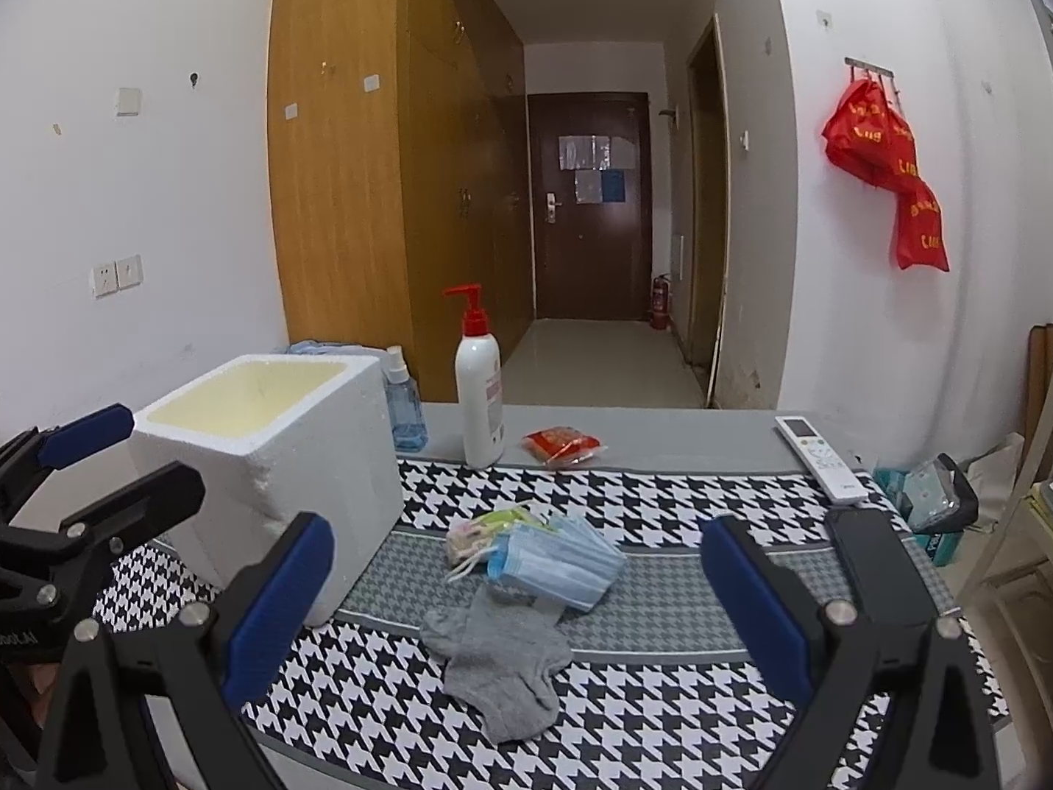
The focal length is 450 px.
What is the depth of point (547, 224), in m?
3.692
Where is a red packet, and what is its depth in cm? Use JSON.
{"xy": [564, 445], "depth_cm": 48.3}
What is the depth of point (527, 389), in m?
2.598
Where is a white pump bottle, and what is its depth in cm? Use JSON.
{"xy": [480, 395], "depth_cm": 46.1}
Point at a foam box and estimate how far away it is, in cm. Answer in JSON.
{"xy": [273, 454], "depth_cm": 24.1}
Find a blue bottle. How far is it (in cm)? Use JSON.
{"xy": [405, 414], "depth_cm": 52.4}
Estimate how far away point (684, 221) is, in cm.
280.3
